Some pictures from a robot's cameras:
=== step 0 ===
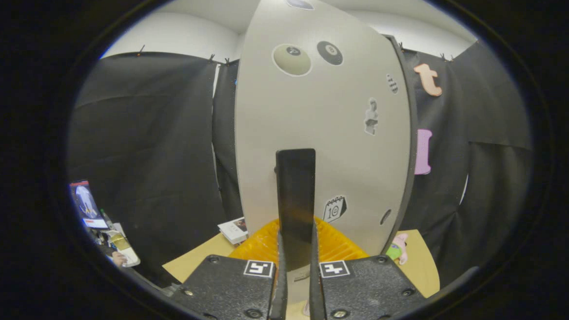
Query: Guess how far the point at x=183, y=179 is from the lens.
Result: 885 mm.
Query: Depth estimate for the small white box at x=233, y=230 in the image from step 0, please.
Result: 689 mm.
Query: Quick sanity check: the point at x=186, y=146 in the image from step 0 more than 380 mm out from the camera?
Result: Yes.
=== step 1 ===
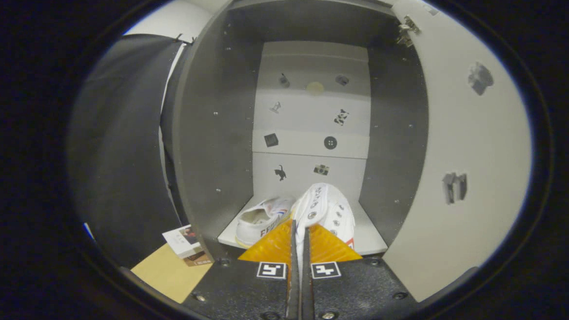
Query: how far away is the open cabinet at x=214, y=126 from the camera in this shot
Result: 253 mm.
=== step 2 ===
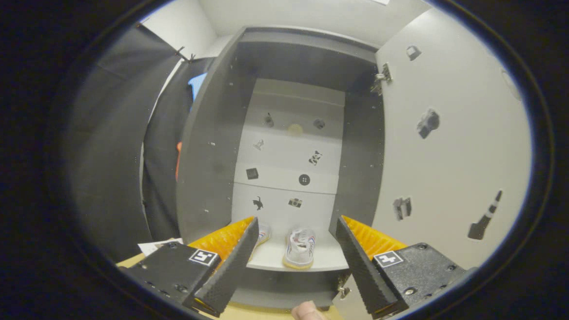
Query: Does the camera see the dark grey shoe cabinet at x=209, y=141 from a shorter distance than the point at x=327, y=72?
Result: Yes.
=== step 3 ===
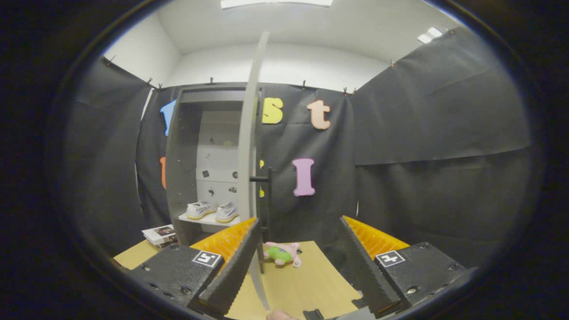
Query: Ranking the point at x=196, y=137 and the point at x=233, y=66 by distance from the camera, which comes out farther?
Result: The point at x=233, y=66.
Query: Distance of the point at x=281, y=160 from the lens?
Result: 1171 mm.
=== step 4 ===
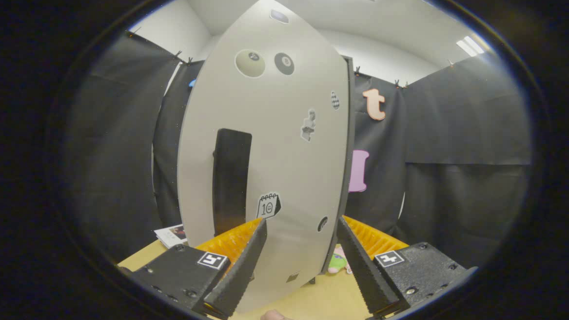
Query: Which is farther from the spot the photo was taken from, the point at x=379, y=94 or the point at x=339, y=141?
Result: The point at x=379, y=94.
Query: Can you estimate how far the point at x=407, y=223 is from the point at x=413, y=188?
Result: 318 mm.
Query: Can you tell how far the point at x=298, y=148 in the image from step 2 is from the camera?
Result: 519 mm.
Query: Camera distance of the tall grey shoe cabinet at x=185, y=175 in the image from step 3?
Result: 662 mm.
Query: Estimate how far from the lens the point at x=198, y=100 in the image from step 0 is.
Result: 917 mm.
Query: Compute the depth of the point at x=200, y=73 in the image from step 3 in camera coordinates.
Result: 1416 mm.
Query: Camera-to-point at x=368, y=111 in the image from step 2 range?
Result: 350 mm.
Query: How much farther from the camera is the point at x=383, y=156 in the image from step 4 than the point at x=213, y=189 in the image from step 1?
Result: 691 mm.
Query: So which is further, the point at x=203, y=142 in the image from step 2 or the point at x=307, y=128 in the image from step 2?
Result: The point at x=307, y=128 in the image from step 2.
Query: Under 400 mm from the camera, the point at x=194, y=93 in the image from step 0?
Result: No.
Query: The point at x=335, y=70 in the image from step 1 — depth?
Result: 390 mm.
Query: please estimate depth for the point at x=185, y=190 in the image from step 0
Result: 895 mm.
